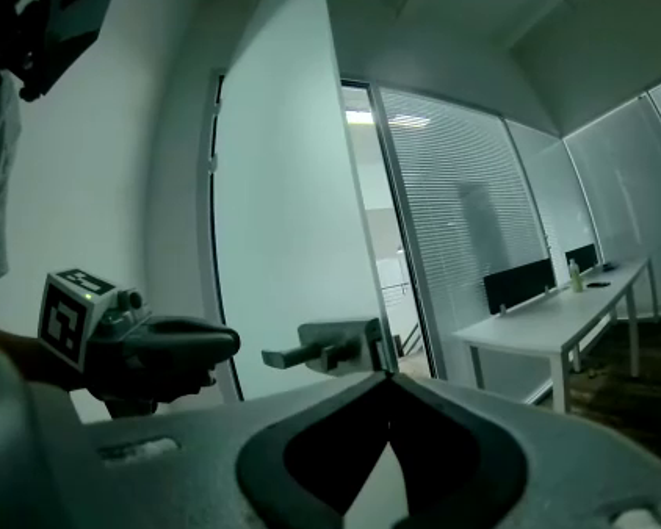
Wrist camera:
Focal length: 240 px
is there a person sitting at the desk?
no, nobody's sitting there
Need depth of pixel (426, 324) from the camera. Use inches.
41.5
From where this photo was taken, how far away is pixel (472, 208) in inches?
47.8
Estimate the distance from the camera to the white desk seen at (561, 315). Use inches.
28.4
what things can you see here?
a door with a handle, a long desk, dark screens, a bottle, window blinds, gripper jaws and a device with a black and white marker
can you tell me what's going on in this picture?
a gripper is near the handle of a partly open door in an office-like room, with a white desk and screens by a glass wall with blinds.
